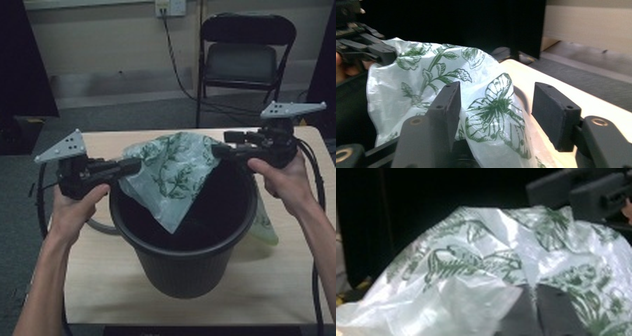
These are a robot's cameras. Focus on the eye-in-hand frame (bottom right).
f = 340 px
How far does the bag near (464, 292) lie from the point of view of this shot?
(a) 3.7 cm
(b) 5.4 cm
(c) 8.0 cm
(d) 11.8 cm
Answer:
(d)
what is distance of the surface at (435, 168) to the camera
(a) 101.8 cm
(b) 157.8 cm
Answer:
(b)
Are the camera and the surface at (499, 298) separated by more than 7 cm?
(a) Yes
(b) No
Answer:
(a)
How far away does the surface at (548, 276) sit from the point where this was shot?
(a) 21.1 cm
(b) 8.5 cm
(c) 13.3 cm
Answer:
(c)
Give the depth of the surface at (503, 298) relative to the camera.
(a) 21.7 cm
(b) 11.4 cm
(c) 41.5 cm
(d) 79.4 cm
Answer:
(b)
